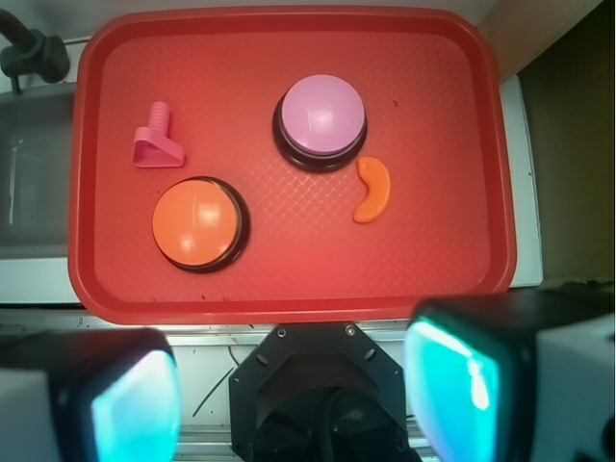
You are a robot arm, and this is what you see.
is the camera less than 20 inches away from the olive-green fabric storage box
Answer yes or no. No olive-green fabric storage box in view, so I can't say.
Is point 233,183 at less than 15 inches from the camera? Answer yes or no. Yes.
Checking: how far is the toy seen at 158,142 from my camera right now? Round it. Estimated at 10 inches.
How far away does point 243,130 sit from the point where this was shot? Round it. 12 inches.
Tell me the distance from the camera to the pink button. Round it. Looks like 10 inches.
Locate the orange-topped button with one point. 196,223
